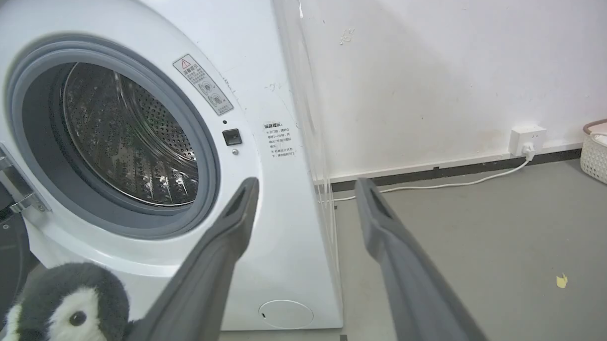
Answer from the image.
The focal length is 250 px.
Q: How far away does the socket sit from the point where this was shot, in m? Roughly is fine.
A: 0.86
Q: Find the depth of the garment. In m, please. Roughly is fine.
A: Garment not visible
